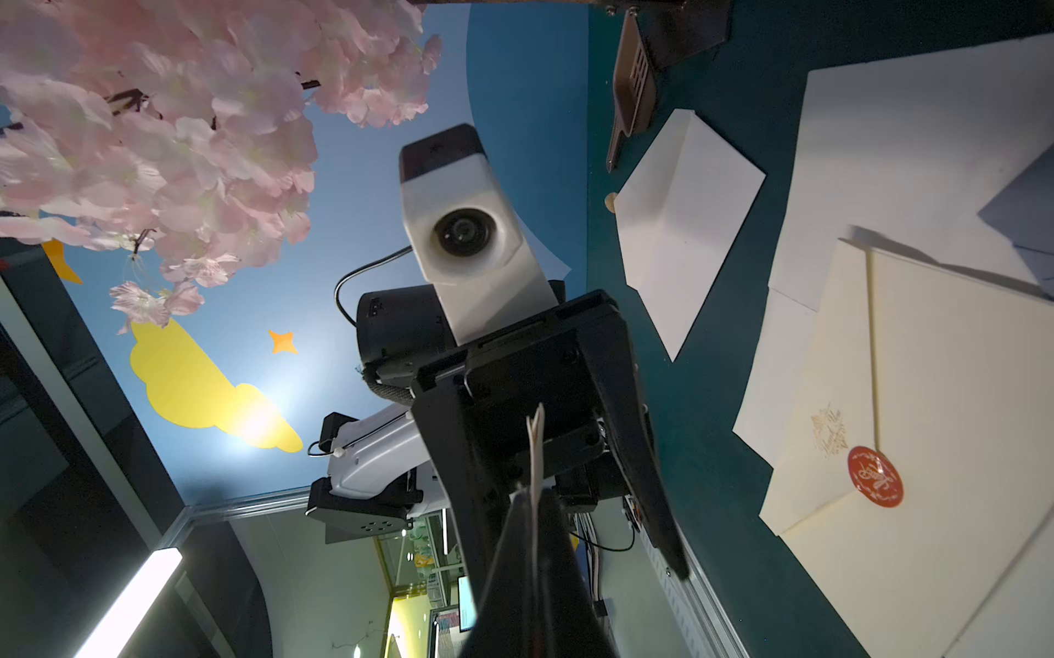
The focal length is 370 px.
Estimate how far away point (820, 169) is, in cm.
22.1
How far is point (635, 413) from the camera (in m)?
0.12
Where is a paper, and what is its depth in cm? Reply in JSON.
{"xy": [686, 197], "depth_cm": 36.0}
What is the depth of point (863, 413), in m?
0.21
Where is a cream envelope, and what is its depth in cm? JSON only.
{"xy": [906, 567], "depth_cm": 19.8}
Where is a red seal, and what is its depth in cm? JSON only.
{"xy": [873, 474], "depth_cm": 20.9}
